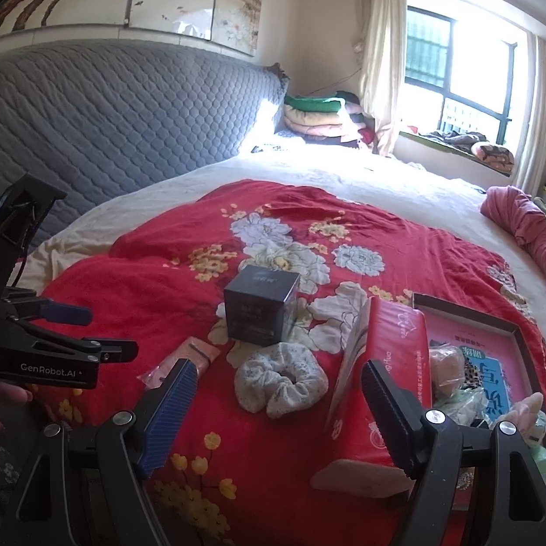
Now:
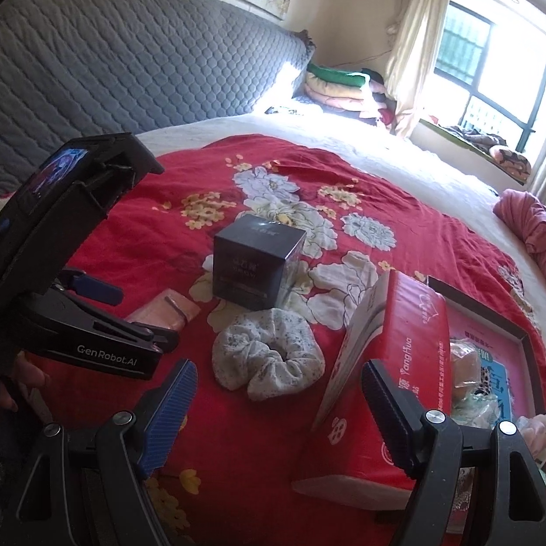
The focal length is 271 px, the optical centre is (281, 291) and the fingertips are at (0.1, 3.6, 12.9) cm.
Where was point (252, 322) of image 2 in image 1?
[264, 356]
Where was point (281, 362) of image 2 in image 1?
[291, 385]
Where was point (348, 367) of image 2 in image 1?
[344, 381]
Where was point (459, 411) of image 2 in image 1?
[448, 406]
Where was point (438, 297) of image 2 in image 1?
[416, 313]
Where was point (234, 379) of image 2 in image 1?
[255, 403]
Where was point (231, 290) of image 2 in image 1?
[243, 331]
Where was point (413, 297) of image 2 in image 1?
[392, 318]
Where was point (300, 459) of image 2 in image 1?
[315, 460]
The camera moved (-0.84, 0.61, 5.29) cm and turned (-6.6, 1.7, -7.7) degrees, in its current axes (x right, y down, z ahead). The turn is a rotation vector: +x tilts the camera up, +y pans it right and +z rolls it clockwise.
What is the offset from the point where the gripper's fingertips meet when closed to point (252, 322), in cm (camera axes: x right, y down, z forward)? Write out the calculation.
Match in image 1: (264, 356)
Lens distortion: small
Corrected for the turn = (264, 356) rotated by (6.6, -1.7, 7.7) degrees = (250, 321)
Shift in x = 250 − 252 = -2 px, too small to triangulate
Depth ≈ 25.2 cm
Right of the camera ≈ -2.8 cm
Down from the camera ≈ 3.0 cm
From the fingertips = (right, down, depth) − fingertips = (-2.8, 3.0, 25.2) − (0.1, 3.6, 12.9) = (-2.9, -0.6, 12.3) cm
Between the fingers? no
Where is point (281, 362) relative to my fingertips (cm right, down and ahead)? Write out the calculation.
Match in image 1: (291, 385)
Lens distortion: too large to triangulate
Depth ≈ 20.9 cm
Right of the camera ≈ 0.0 cm
Down from the camera ≈ 5.7 cm
From the fingertips = (right, down, depth) − fingertips = (0.0, 5.7, 20.9) − (0.1, 3.6, 12.9) = (-0.1, 2.1, 8.0) cm
Between the fingers? no
